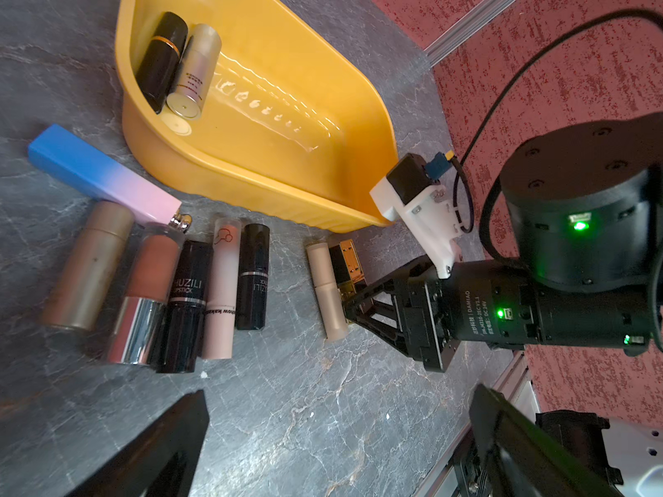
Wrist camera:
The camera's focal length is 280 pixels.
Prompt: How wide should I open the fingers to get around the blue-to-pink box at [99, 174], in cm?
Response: About 2.4 cm, judging by the image.

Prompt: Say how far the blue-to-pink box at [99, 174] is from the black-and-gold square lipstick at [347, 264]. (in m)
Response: Best guess: 0.192 m.

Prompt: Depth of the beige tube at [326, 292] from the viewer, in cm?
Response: The camera is 25.7 cm from the beige tube at [326, 292].

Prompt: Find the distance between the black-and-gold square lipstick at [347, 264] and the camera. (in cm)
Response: I'd estimate 27.3 cm.

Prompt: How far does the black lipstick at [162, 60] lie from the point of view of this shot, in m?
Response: The black lipstick at [162, 60] sits about 0.196 m away.

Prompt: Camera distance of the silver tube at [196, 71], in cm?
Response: Its depth is about 20.7 cm.

